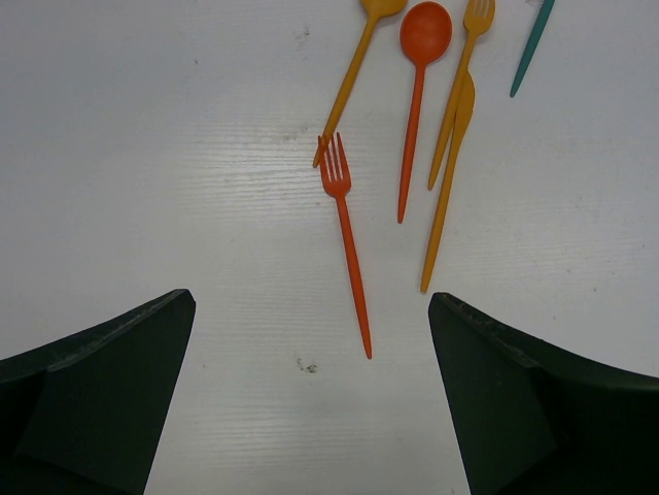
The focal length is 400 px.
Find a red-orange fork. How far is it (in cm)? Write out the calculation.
Pixel: (349, 242)
Endpoints: (328, 142), (371, 355)
Apparent size = sqrt((371 - 328)^2 + (355 - 142)^2) = 217 px
Physical size ≈ 17.1 cm
Depth = focal length * physical size / apparent size = 400 * 17.1 / 217 = 31.5 cm
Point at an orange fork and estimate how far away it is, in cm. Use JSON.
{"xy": [458, 93], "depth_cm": 32.2}
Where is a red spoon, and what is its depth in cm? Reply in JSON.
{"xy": [417, 93], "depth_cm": 32.2}
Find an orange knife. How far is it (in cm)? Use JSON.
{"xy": [448, 186], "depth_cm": 31.9}
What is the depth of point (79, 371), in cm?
8.2
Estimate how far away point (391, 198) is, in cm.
32.1
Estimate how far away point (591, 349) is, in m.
0.310
